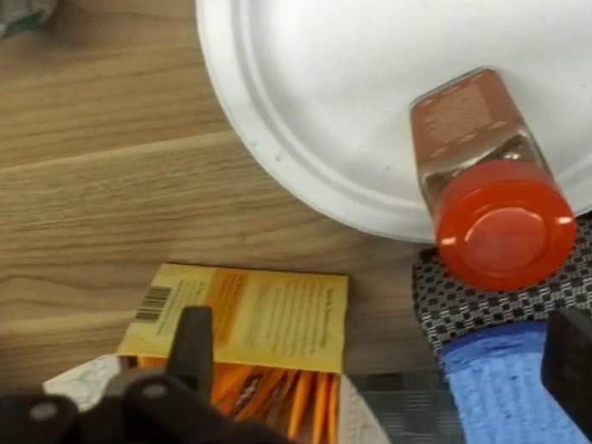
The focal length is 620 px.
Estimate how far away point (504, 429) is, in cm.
27.9
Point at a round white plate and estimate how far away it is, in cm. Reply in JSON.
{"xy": [345, 20], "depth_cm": 27.8}
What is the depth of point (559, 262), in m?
0.203
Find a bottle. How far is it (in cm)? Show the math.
Pixel: (492, 194)
Opposite edges: (431, 215), (542, 157)
Apparent size = √((542 - 431)² + (215 - 157)²) = 125 px
True size ≈ 4.1 cm
Distance = focal length · true size / apparent size = 620 · 4.1 / 125 = 20.3 cm
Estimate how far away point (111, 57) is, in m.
0.309
